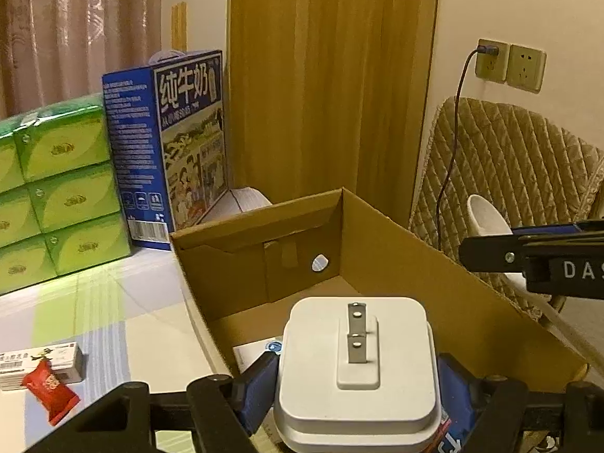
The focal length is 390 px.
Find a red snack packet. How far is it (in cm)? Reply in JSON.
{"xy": [58, 399], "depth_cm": 29.2}
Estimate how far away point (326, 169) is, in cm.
82.8
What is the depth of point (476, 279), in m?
0.32
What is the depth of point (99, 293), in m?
0.45
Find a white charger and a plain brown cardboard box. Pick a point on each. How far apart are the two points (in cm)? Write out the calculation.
White charger: pixel (359, 375), depth ≈ 12.6 cm
Plain brown cardboard box: pixel (246, 267), depth ≈ 42.0 cm
Offset across the image ≈ 13.1 cm
Depth offset = 42.0 − 12.6 = 29.4 cm
Straight-line distance = √(offset across the image² + depth offset²) = √(13.1² + 29.4²) = 32.2 cm
